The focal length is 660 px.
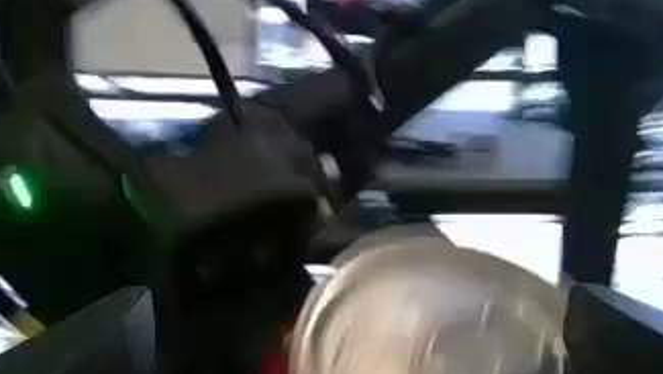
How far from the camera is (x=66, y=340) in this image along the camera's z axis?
81 millimetres

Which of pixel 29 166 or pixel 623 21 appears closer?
pixel 29 166

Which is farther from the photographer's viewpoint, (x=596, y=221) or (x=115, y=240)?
(x=596, y=221)

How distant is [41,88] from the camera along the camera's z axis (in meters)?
0.23

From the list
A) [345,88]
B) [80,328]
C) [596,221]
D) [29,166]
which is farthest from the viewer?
[596,221]

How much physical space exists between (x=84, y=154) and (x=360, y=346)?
159 mm

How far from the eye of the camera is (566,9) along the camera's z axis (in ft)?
1.18

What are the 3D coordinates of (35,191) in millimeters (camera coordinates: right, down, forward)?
(-102, 1, 222)

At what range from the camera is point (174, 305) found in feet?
0.64

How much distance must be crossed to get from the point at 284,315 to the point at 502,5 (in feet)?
0.69

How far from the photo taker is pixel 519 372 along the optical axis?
0.11 meters

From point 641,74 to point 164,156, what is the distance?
30.8 cm

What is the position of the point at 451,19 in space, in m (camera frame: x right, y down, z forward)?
(0.058, -0.082, 0.327)

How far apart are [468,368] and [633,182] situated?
0.37 metres

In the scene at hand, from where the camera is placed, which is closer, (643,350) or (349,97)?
(643,350)

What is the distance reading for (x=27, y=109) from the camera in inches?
8.88

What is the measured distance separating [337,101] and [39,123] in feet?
0.41

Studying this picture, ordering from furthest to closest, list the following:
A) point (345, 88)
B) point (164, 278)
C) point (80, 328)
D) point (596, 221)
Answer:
point (596, 221) → point (345, 88) → point (164, 278) → point (80, 328)

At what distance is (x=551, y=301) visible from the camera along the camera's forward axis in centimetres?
11.6

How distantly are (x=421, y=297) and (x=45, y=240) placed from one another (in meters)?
0.16

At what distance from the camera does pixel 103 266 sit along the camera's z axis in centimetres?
24.1

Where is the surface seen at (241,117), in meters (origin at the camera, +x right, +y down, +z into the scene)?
(-0.028, -0.021, 0.203)

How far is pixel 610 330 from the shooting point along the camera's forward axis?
9.5cm
